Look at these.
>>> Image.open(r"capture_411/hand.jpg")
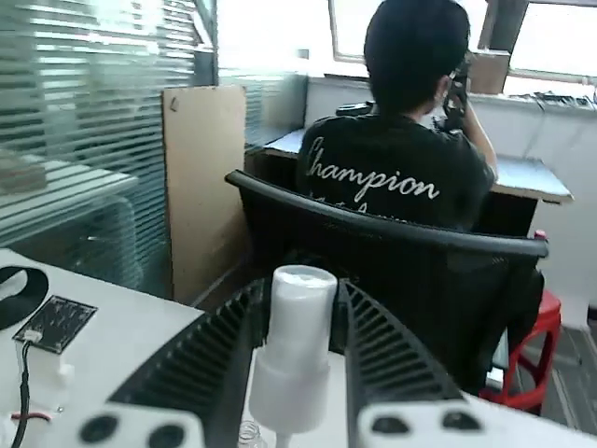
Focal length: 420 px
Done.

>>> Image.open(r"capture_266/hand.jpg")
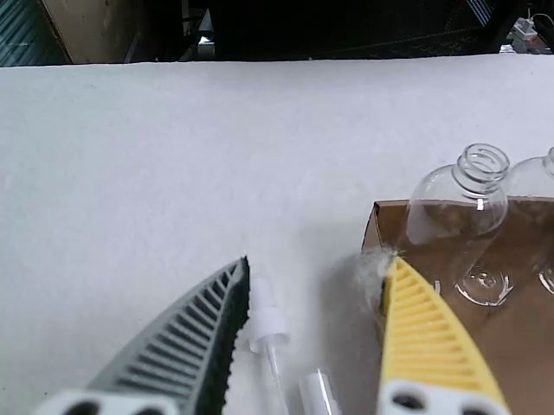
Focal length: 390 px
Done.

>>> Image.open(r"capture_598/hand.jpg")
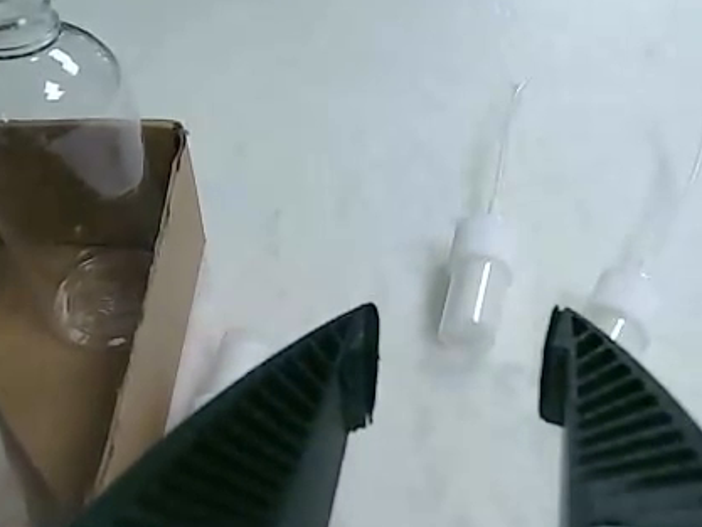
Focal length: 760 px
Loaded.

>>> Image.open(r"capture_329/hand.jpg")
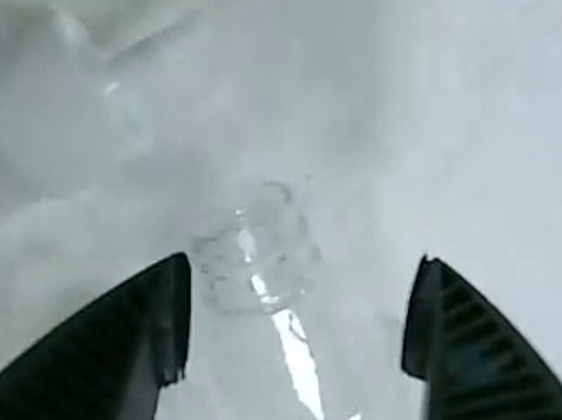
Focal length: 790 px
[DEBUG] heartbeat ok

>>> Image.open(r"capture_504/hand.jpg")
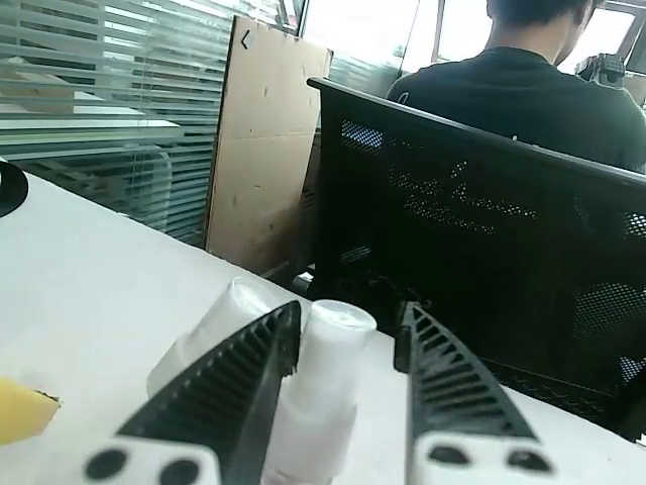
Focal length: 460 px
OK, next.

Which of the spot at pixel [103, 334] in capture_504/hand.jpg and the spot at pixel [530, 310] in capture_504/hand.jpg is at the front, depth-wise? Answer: the spot at pixel [103, 334] in capture_504/hand.jpg
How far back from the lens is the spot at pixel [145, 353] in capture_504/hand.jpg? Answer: approx. 0.33 meters
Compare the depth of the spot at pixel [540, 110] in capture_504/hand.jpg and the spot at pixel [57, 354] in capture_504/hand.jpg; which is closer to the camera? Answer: the spot at pixel [57, 354] in capture_504/hand.jpg
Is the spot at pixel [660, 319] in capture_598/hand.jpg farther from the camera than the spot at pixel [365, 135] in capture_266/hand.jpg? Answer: no
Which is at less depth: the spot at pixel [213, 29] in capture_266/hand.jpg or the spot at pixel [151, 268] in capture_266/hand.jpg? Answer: the spot at pixel [151, 268] in capture_266/hand.jpg
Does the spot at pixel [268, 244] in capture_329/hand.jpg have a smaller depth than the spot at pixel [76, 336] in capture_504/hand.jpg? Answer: yes
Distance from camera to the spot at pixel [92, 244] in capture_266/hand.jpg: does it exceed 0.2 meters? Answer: yes
